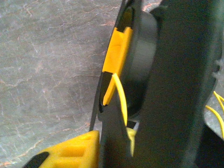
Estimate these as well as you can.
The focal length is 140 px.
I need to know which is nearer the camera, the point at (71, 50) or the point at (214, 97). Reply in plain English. Measured from the camera, the closer of the point at (71, 50) and the point at (214, 97) is the point at (71, 50).
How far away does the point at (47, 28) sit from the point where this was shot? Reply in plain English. Seen from the camera, the point at (47, 28) lies at a depth of 25.4 centimetres.
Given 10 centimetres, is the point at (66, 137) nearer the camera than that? No.
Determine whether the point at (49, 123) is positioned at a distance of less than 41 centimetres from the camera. Yes.
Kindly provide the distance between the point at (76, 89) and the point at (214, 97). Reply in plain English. The vector from the point at (76, 89) to the point at (214, 97) has a length of 33.2 centimetres.
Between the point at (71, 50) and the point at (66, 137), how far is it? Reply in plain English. The point at (66, 137) and the point at (71, 50) sit about 17.0 centimetres from each other.
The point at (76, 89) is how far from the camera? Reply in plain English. The estimated depth of the point at (76, 89) from the camera is 27.0 centimetres.
